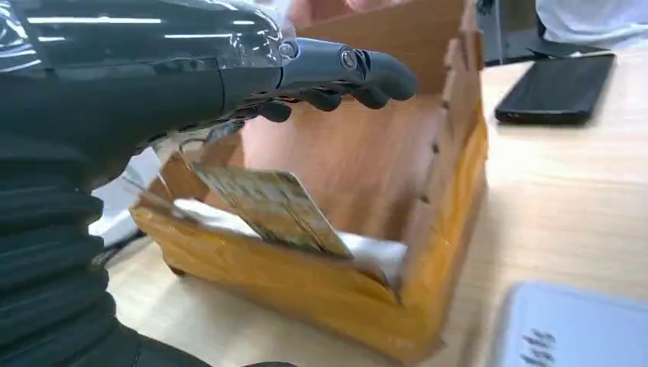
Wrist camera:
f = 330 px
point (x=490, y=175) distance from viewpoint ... 10 inches
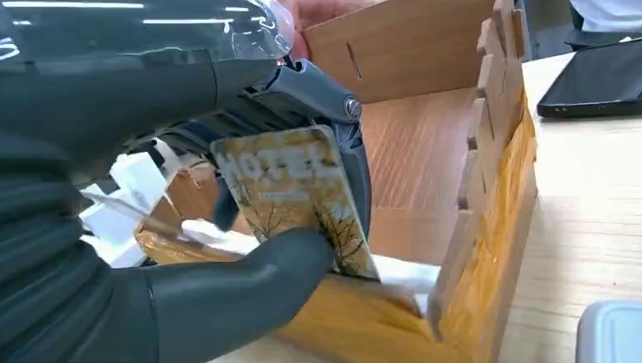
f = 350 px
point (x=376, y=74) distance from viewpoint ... 9 inches
